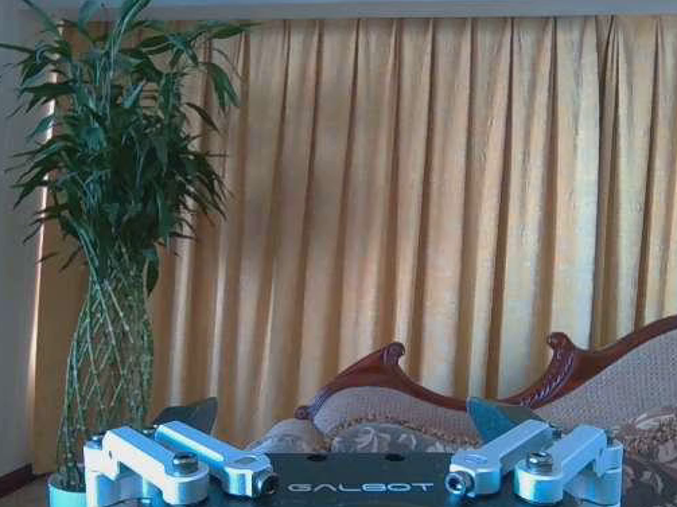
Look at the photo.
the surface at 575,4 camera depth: 8 feet
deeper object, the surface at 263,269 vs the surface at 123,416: the surface at 263,269
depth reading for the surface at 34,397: 8 feet
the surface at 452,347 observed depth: 8 feet
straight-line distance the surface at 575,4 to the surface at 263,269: 6 feet
